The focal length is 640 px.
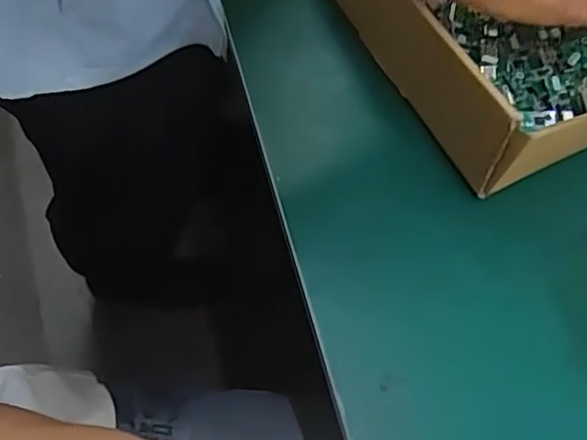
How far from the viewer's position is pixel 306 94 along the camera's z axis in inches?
15.04

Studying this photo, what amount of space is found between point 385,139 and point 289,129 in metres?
0.059

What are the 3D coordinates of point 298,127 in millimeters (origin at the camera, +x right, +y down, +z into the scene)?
(2, -58, 390)

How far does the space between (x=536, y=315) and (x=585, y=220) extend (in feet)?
0.182

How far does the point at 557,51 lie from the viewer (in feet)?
1.217

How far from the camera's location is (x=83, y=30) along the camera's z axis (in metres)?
0.343

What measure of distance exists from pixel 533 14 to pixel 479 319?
0.521 ft

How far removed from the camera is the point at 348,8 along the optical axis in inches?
14.30

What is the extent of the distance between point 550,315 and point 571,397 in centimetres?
4.0

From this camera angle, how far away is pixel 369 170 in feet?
1.262

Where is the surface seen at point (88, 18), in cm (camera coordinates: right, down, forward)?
(-11.1, -11.0, 33.6)

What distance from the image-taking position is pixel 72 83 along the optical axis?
1.207 feet

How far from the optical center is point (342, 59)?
37.5cm

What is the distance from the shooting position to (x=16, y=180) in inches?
50.57

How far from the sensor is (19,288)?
108.1 centimetres

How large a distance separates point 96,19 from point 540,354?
0.954ft

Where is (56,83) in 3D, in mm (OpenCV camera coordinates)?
(-137, -80, 359)
